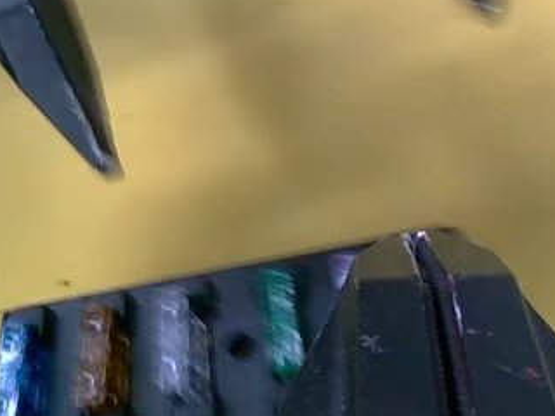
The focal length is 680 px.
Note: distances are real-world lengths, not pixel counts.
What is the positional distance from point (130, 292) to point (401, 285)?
0.079 metres

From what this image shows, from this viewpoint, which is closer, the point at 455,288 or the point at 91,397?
the point at 455,288

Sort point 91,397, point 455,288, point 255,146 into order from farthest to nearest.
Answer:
point 255,146 > point 91,397 > point 455,288

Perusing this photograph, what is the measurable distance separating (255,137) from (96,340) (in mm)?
78

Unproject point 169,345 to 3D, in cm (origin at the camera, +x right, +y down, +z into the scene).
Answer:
(-1.9, 2.5, 12.7)

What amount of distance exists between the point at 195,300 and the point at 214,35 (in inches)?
4.25

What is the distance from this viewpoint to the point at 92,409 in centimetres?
12.1

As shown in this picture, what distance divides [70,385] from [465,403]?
0.089 m

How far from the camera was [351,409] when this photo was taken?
6.1 cm

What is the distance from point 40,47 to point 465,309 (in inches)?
3.56

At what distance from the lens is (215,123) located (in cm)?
19.4

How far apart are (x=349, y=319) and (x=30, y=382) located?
0.079 m

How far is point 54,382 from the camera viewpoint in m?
0.131

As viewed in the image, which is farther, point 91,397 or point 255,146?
point 255,146

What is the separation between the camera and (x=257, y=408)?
4.65 inches

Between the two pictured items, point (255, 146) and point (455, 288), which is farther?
point (255, 146)

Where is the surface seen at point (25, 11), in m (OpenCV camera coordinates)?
(-0.044, -0.035, 0.124)

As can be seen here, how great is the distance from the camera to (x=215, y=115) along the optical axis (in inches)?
7.71

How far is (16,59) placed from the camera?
0.126 meters

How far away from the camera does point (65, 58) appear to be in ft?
0.419

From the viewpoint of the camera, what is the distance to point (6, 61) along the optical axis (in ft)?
0.414

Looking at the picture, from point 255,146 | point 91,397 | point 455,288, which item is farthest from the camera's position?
point 255,146

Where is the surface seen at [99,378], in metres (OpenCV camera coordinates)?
(-0.031, 0.030, 0.123)
